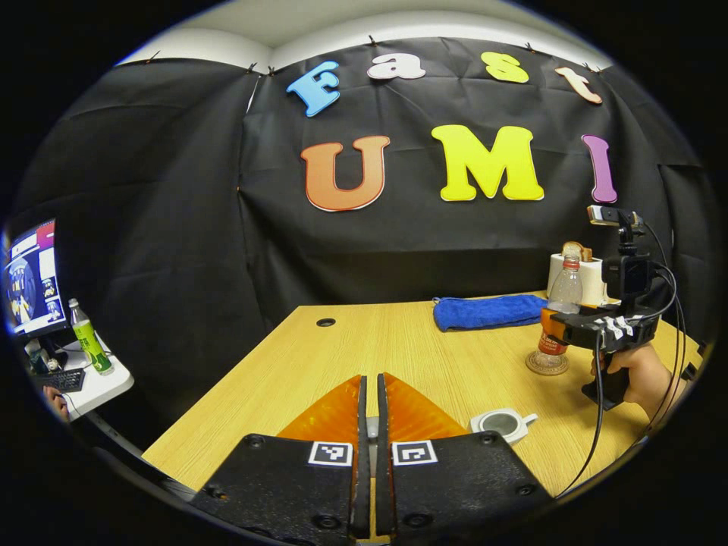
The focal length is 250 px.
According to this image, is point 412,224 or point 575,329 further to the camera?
point 412,224

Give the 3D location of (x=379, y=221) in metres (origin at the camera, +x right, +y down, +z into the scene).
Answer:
(0.047, -0.180, 0.736)

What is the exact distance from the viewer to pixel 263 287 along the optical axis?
0.866m

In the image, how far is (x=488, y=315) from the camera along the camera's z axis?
0.525 m

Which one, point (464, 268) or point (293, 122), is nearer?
point (464, 268)

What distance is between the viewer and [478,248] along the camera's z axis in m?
0.668

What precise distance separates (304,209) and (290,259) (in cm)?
20.9

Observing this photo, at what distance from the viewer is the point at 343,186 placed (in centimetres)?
75.3

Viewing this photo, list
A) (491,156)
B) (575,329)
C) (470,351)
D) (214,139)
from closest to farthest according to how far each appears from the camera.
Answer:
(575,329)
(470,351)
(491,156)
(214,139)

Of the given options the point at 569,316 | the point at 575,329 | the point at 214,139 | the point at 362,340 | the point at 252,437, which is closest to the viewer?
the point at 252,437

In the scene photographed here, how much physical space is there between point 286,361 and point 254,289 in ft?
1.701

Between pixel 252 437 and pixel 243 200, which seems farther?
pixel 243 200

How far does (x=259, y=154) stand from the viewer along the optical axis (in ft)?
2.592

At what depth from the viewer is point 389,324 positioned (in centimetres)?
60.4

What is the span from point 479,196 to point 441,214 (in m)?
0.141

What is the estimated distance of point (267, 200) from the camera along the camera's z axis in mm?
799

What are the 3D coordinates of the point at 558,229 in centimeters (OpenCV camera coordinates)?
(62.5, -16.5, 58.7)

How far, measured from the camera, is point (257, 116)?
0.772m

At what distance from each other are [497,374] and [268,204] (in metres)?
0.881

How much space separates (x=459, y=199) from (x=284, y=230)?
58.9 centimetres

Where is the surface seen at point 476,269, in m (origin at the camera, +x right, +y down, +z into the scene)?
(0.346, -0.013, 0.690)

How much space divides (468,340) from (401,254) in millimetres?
360

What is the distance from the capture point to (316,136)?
0.760 metres
